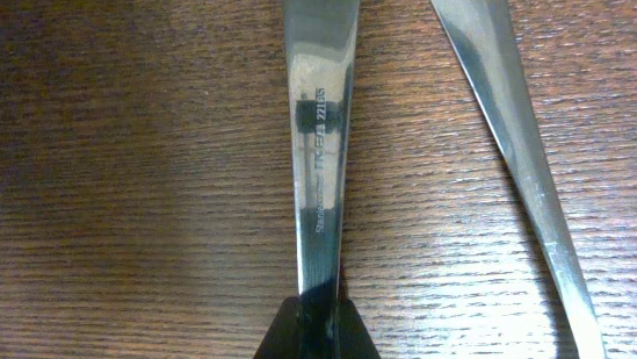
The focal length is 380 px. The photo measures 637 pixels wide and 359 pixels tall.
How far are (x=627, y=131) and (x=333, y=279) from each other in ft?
0.24

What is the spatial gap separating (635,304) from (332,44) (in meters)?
0.09

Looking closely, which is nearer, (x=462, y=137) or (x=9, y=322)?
(x=462, y=137)

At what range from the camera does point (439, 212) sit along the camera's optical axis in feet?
0.29

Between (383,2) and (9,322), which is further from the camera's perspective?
(9,322)

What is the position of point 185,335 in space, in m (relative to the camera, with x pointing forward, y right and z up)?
(0.104, -0.037, -0.043)

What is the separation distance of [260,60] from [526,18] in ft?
0.19

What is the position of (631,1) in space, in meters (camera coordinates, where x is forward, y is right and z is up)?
(0.076, 0.064, 0.036)

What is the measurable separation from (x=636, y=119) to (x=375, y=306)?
72mm

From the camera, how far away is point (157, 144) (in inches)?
3.68

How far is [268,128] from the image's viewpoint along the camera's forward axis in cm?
9.0

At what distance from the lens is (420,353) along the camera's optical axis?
0.320 feet

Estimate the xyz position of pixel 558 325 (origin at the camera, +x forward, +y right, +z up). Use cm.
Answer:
(9.2, 5.9, -3.6)

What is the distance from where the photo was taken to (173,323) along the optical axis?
4.08 inches

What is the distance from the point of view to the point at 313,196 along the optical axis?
9.2 cm

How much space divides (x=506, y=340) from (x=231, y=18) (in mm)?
103

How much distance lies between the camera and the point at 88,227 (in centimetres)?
10.0

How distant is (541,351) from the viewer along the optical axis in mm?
94

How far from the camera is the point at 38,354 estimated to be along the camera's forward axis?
0.363 ft
